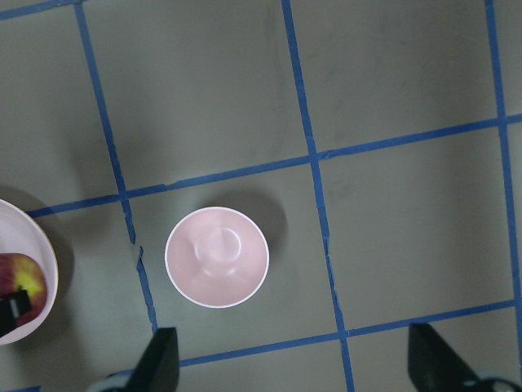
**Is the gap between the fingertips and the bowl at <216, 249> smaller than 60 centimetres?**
yes

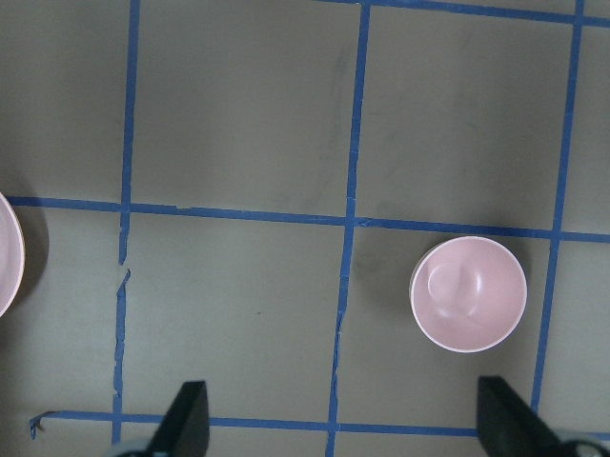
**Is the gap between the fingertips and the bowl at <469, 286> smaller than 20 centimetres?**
no

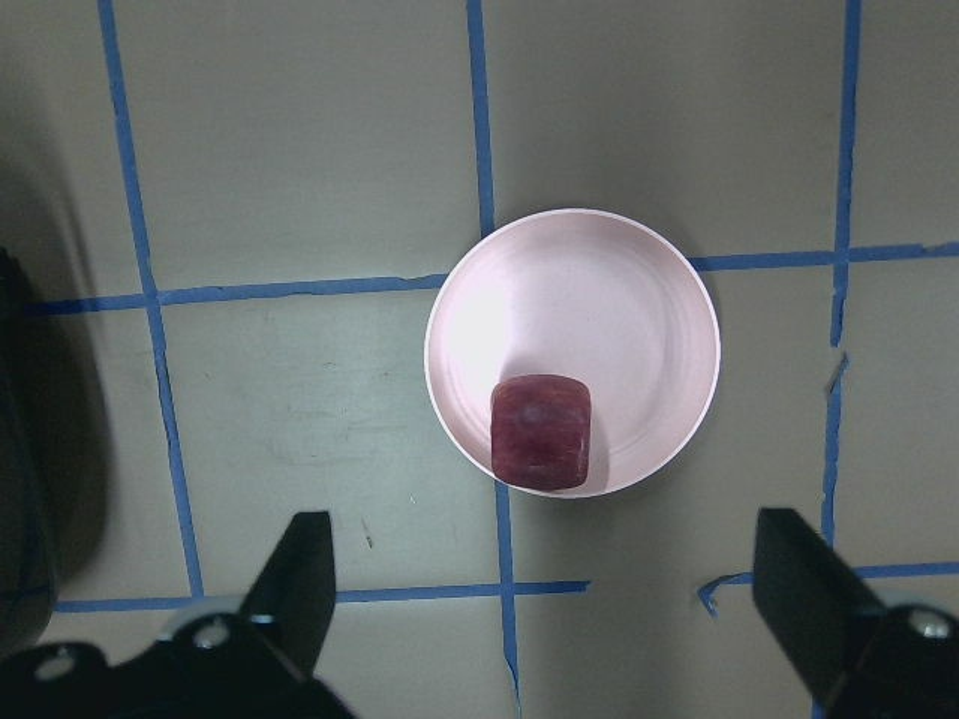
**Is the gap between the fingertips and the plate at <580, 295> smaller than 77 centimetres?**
yes

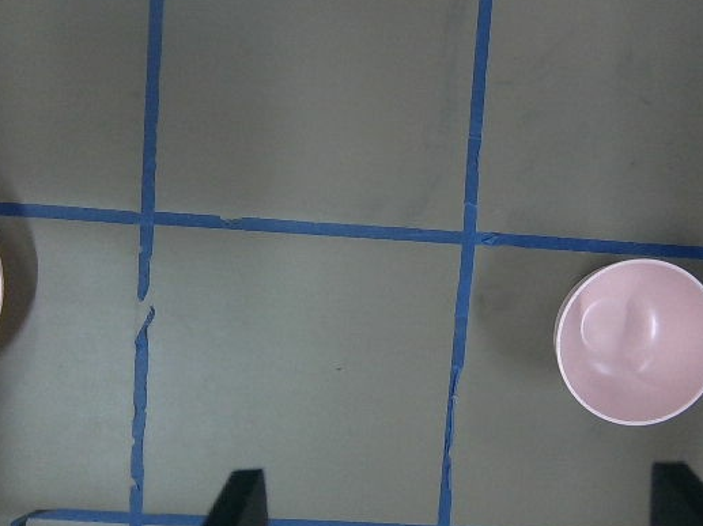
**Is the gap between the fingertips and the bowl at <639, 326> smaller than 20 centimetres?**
no

